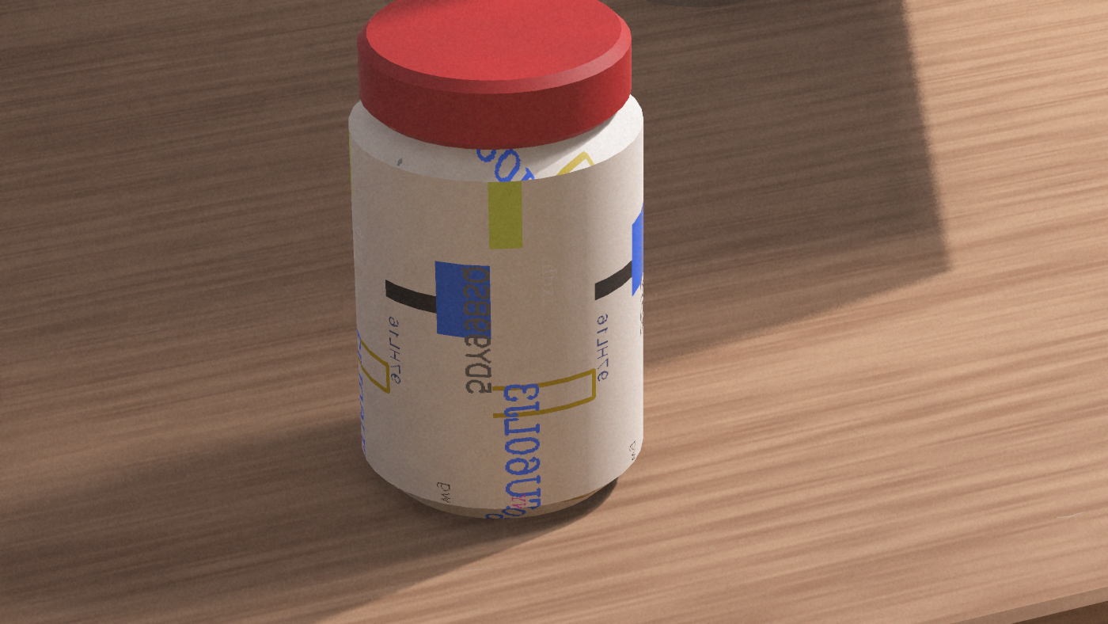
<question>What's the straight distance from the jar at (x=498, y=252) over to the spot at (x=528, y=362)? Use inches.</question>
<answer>Somewhere around 1.0 inches.</answer>
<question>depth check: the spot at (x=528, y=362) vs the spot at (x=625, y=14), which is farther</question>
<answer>It would be the spot at (x=625, y=14).</answer>
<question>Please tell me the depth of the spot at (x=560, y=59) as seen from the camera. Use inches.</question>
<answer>Roughly 27.1 inches from the viewpoint.</answer>
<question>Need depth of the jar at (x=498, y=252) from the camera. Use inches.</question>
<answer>27.2 inches from the camera.</answer>
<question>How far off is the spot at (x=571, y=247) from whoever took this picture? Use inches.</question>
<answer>Estimated at 27.4 inches.</answer>
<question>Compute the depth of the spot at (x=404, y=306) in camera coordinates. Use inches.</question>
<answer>It's 27.8 inches away.</answer>
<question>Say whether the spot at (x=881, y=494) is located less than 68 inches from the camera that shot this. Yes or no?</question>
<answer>yes</answer>
